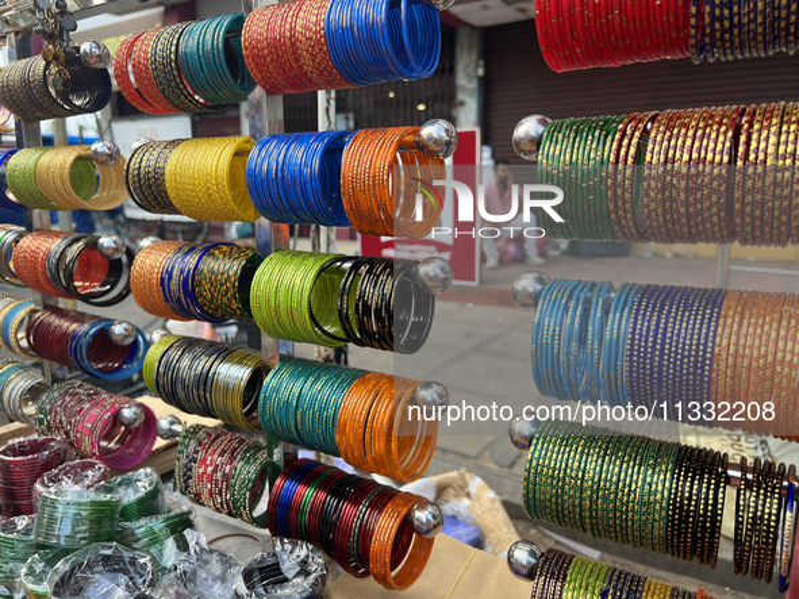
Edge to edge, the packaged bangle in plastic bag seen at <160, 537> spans 6 cm.
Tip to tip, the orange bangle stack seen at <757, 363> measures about 7 cm.
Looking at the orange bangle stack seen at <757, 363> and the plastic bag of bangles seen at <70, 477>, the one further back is the plastic bag of bangles.
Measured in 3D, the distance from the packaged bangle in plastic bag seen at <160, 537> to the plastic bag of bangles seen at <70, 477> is 10 cm.
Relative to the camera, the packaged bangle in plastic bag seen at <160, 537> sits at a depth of 62 cm.
